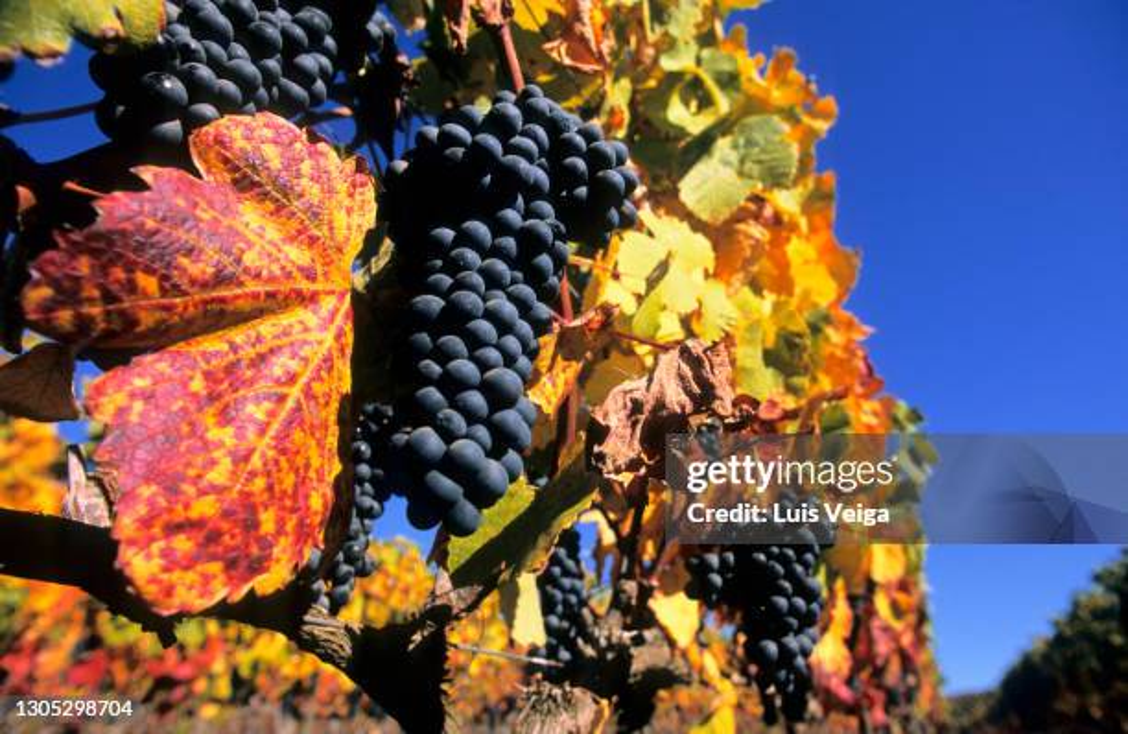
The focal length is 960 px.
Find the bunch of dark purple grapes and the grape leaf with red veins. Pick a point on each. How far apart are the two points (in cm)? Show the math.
Bunch of dark purple grapes: pixel (483, 290), depth ≈ 34.0 cm
Grape leaf with red veins: pixel (218, 355), depth ≈ 30.2 cm
Difference across the image ≈ 8.3 cm
Depth difference = 34.0 − 30.2 = 3.8 cm
Straight-line distance = √(difference across the image² + depth difference²) = √(8.3² + 3.8²) = 9.1 cm
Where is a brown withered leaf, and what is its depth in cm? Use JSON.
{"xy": [660, 408], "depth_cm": 40.2}
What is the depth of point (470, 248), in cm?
34.9
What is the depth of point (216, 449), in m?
0.289
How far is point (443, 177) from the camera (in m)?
0.360
